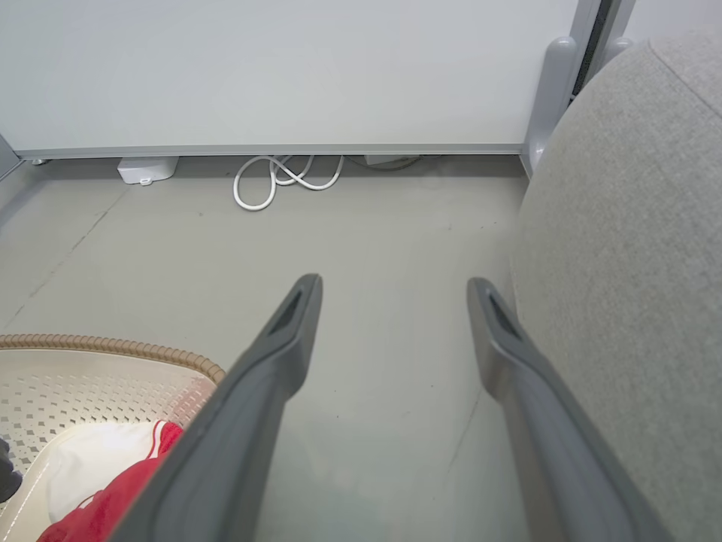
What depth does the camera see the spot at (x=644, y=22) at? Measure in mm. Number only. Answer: 433
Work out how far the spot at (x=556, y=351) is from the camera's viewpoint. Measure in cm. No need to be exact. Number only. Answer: 23
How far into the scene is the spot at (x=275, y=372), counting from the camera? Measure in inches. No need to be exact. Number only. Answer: 3
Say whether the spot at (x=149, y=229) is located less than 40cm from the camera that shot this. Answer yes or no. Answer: no
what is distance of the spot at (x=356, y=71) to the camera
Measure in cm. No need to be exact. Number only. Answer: 53
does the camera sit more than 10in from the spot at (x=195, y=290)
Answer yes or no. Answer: yes
